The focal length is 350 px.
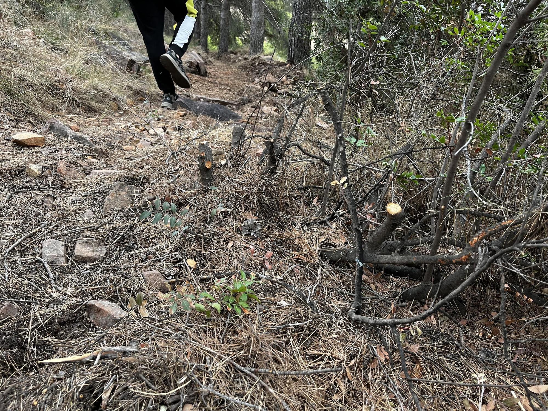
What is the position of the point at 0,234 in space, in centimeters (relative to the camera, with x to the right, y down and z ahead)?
(-153, 16, 196)

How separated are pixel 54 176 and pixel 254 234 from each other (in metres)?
1.58

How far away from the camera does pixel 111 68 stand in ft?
16.2

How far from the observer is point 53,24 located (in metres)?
5.25

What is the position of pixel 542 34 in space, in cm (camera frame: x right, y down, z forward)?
(164, -105, 215)

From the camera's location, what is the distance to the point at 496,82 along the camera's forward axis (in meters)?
2.73

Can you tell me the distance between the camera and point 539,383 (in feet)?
5.18

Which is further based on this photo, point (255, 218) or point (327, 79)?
point (327, 79)

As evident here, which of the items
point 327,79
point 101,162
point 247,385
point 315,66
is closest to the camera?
point 247,385

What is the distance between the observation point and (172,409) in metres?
1.31

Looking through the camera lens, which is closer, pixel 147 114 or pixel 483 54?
pixel 483 54

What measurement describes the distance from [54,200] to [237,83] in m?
5.51

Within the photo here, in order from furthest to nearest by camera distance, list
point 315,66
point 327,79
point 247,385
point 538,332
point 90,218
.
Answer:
point 315,66 > point 327,79 > point 90,218 > point 538,332 > point 247,385

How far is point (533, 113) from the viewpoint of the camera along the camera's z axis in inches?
76.7

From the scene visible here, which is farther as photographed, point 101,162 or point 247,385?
point 101,162

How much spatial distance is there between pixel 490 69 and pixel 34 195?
266cm

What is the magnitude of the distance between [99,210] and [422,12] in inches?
120

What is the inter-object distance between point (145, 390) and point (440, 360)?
134cm

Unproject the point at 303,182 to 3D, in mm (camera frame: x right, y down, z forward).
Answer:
(217, -173, 2588)

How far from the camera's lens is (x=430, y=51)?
129 inches

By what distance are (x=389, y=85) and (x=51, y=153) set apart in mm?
3025

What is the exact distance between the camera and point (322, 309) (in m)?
1.83

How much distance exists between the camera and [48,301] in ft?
5.37
